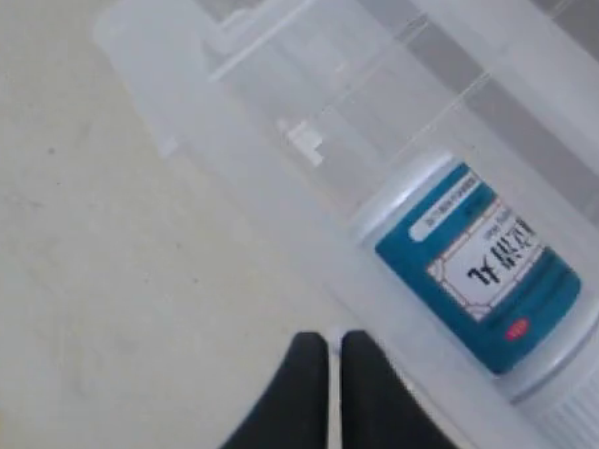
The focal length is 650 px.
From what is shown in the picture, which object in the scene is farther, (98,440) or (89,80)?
(89,80)

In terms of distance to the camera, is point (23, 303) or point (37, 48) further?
point (37, 48)

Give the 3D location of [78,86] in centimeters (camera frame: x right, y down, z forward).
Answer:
(-11.8, -7.4, 36.0)

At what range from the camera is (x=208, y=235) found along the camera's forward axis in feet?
1.114

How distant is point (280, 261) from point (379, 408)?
25.1 centimetres

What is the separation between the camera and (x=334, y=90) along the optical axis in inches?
10.38

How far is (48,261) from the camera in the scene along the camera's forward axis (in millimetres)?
331

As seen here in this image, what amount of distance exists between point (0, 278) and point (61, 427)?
7.7cm

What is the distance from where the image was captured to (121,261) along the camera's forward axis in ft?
1.093

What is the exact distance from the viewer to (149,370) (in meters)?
0.318

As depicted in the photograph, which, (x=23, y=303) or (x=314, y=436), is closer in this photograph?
(x=314, y=436)

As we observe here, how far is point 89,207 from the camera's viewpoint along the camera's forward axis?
1.116ft

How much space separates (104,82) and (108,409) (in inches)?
6.71

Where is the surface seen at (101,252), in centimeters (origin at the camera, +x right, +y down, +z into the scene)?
(-9.8, 1.4, 33.4)

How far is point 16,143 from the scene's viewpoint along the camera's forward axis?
1.142 feet

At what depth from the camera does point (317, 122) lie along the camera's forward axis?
0.966ft

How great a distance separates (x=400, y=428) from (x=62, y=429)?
0.263m
